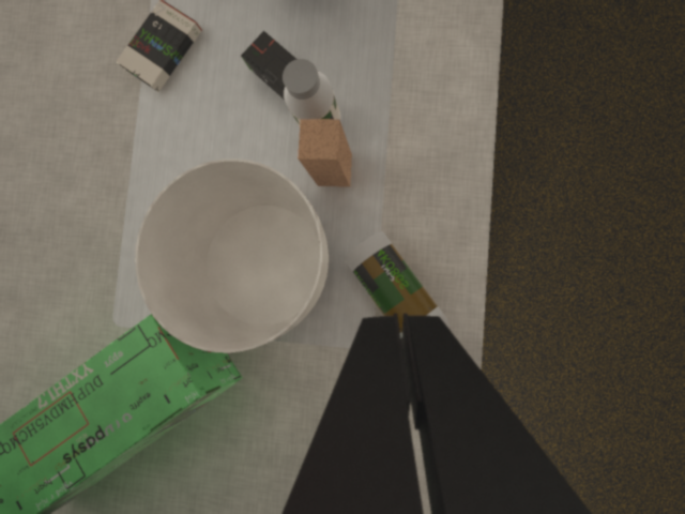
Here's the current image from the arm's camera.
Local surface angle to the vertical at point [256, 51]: 90°
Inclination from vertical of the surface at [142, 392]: 90°
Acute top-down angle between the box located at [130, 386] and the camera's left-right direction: 35°
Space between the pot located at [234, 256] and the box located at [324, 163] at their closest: 0.019 meters
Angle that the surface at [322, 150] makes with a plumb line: 90°
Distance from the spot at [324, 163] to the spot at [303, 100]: 0.058 meters
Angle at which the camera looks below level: 81°
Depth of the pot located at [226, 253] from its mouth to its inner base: 0.105 meters
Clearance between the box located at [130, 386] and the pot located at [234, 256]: 0.004 meters
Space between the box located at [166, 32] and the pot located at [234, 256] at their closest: 0.159 meters
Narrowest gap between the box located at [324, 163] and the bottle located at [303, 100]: 0.012 meters
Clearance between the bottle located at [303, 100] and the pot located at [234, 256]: 0.061 meters
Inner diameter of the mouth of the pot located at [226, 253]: 0.155 meters
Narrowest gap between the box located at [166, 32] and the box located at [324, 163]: 0.194 meters
